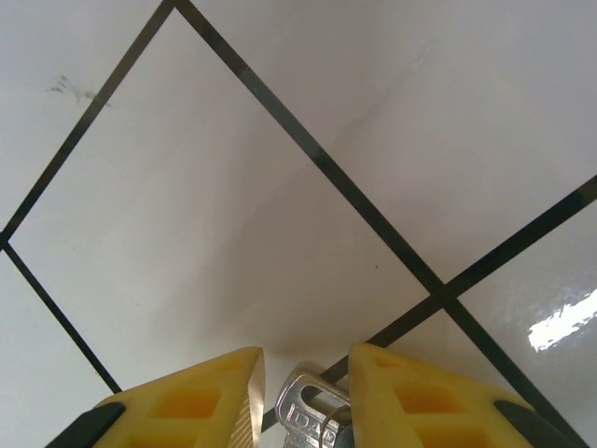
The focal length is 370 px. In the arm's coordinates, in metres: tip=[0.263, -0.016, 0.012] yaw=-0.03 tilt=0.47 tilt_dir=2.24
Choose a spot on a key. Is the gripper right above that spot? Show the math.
Key: at (303, 411)
Where the gripper would land: (311, 356)
Offset right in the picture ≈ -0.002 m
Offset up in the picture ≈ -0.017 m
Picture right, in the arm's axes = (cos(yaw), sin(yaw)) = (cos(-0.03), sin(-0.03)) = (1.000, -0.030)
Picture up, in the arm's axes = (-sin(yaw), cos(yaw)) = (0.030, 1.000)
Move = offset right × picture right + offset up × picture up = -0.002 × (1.000, -0.030) + (-0.017) × (0.030, 1.000) = (-0.003, -0.017) m
Goal = tip + move = (0.263, -0.016) + (-0.003, -0.017) = (0.260, -0.033) m
Distance to move = √((-0.003)² + (-0.017)²) = 0.017 m
Lined up (within 0.02 m)? 0.017 < 0.02, so yes
